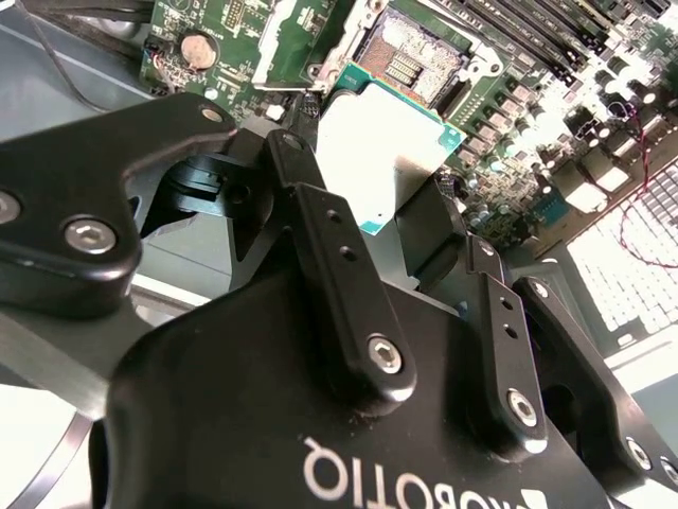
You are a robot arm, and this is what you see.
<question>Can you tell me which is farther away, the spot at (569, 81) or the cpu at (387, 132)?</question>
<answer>the spot at (569, 81)</answer>
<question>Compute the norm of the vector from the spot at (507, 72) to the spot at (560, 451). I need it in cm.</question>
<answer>23cm</answer>
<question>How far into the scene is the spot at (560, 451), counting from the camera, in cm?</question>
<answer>9cm</answer>
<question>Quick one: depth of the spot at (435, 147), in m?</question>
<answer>0.15m</answer>
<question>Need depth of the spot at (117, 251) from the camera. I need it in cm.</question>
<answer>6cm</answer>
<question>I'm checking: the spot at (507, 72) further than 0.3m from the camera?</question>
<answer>no</answer>
